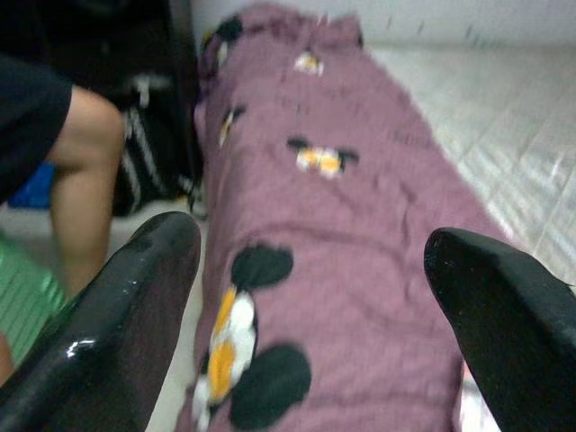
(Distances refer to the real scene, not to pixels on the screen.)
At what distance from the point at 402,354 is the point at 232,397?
192 mm

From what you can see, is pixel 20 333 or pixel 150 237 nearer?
pixel 150 237

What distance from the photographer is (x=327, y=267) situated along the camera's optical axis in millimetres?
505

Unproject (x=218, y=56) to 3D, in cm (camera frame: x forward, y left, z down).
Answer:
(115.9, 23.1, -50.3)

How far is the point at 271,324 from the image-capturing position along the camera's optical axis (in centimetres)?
44.1

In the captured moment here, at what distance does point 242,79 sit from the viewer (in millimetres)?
966

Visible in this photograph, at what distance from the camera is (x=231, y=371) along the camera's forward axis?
427 mm

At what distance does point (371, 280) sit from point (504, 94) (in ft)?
2.792

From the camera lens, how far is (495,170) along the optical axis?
74.4 cm

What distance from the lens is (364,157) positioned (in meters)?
0.718

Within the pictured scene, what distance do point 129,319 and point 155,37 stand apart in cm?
99.7

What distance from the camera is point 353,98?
2.986ft

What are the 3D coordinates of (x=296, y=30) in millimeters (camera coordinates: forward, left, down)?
(1172, -18, -593)

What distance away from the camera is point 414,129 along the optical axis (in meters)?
0.820

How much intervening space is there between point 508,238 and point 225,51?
3.115ft

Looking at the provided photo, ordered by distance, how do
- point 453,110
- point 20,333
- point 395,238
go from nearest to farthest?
point 395,238
point 20,333
point 453,110

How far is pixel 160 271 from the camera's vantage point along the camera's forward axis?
7.3 cm

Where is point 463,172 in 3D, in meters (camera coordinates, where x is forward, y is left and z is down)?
(0.736, -0.349, -0.085)

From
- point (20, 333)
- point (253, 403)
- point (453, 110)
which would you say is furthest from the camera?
point (453, 110)

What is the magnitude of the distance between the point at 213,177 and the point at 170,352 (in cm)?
83.4

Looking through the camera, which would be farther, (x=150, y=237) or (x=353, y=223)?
(x=353, y=223)

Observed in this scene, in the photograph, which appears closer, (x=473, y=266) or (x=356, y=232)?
(x=473, y=266)

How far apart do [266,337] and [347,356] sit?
96 millimetres
